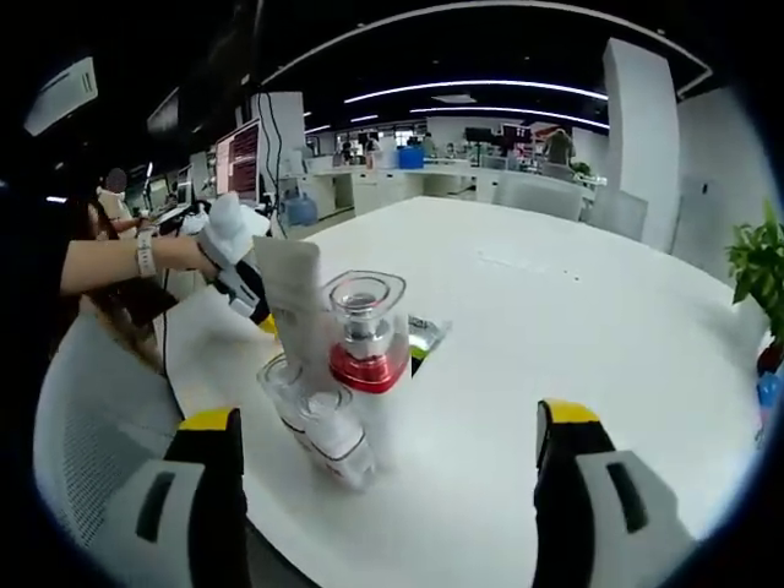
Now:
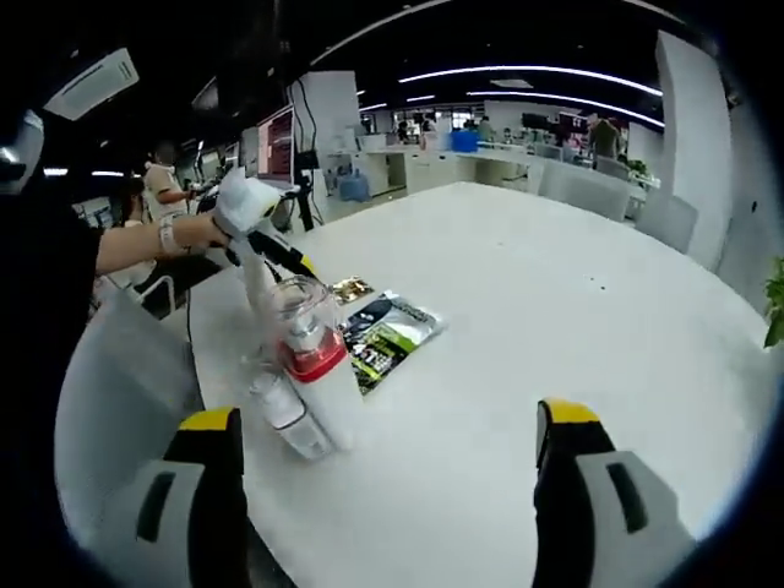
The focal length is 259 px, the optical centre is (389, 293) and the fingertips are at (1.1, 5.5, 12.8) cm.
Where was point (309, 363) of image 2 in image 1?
[379, 371]
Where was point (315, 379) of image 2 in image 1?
[385, 388]
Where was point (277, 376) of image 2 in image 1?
[334, 394]
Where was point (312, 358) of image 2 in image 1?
[382, 364]
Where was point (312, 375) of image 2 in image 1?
[383, 384]
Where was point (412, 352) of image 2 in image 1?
[424, 359]
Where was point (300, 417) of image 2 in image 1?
[361, 438]
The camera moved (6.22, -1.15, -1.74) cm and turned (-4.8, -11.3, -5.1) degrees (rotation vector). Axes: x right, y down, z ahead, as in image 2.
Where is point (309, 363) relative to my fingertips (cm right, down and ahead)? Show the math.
In image 1: (379, 371)
Lens distortion: small
Without the rotation = (379, 371) rotated by (4.8, 11.3, 5.1) degrees = (424, 350)
Shift in x = 424 - 309 = 115 px
Pixels from centre = 424 - 389 = 35 px
Depth = (focal length · move right - pixels from centre · move ahead) / shift = (259 · 6.22 - 35 · (-1.74)) / 115 = (1610.98 - (-60.9)) / 115 = 1671.88 / 115 = 14.5 cm
Right of the camera ≈ -4.8 cm
Down from the camera ≈ 4.2 cm
From the fingertips = (right, down, depth) - fingertips = (-4.8, 4.2, 14.5) - (1.1, 5.5, 12.8) = (-5.9, -1.3, 1.7) cm
Between the fingers? no
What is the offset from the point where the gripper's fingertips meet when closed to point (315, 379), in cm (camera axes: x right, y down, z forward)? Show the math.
In image 1: (385, 388)
Lens distortion: small
Without the rotation = (385, 388) rotated by (4.8, 11.3, 5.1) degrees = (429, 367)
Shift in x = 429 - 315 = 114 px
Pixels from centre = 429 - 389 = 40 px
Depth = (focal length · move right - pixels from centre · move ahead) / shift = (259 · 6.22 - 40 · (-1.74)) / 114 = (1610.98 - (-69.6)) / 114 = 1680.58 / 114 = 14.7 cm
Right of the camera ≈ -4.5 cm
Down from the camera ≈ 5.2 cm
From the fingertips = (right, down, depth) - fingertips = (-4.5, 5.2, 14.7) - (1.1, 5.5, 12.8) = (-5.6, -0.3, 1.9) cm
Between the fingers? no
